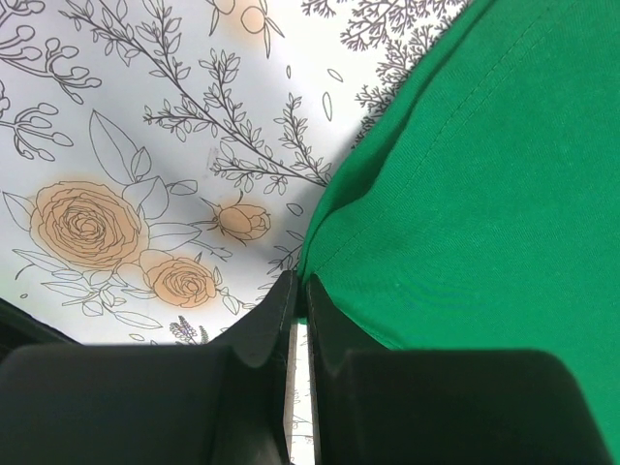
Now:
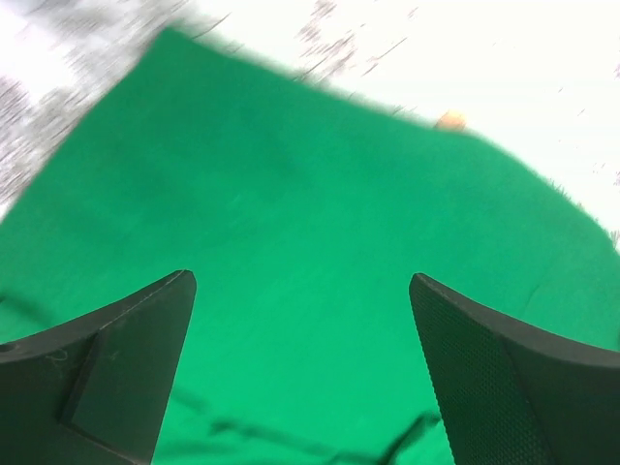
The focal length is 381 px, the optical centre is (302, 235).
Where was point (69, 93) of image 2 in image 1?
out of view
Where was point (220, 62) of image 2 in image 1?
out of view
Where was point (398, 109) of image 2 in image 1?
out of view
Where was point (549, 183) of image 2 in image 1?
out of view
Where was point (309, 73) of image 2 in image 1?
out of view
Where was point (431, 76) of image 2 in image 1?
out of view
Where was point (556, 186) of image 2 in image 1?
out of view
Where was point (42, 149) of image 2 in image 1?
out of view
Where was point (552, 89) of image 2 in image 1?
out of view
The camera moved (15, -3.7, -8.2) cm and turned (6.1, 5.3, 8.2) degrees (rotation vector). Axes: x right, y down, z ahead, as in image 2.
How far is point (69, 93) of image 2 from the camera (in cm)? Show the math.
In image 1: out of view, so can't triangulate
Estimated depth ≈ 18.0 cm
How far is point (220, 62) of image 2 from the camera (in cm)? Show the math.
In image 1: out of view, so can't triangulate
Estimated depth ≈ 18.8 cm
